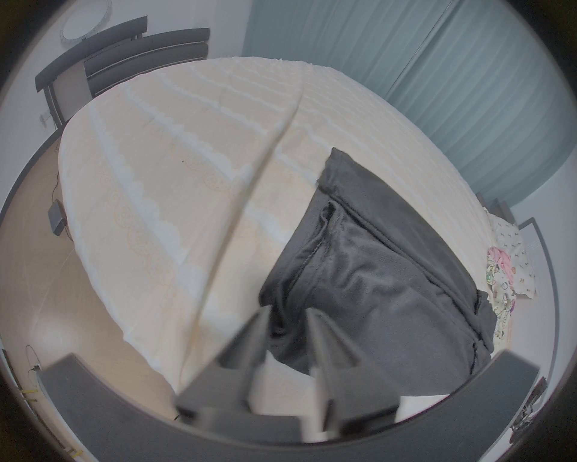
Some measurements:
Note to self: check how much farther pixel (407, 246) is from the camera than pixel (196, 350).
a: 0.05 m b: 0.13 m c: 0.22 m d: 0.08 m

d

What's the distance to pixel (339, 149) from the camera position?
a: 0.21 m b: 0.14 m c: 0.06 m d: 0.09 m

a

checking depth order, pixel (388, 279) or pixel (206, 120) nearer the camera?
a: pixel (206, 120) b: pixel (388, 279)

b

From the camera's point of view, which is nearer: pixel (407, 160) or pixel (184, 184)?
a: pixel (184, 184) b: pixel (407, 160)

a

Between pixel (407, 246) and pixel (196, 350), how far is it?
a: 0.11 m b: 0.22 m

b

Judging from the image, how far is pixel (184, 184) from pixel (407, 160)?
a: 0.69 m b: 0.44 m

b

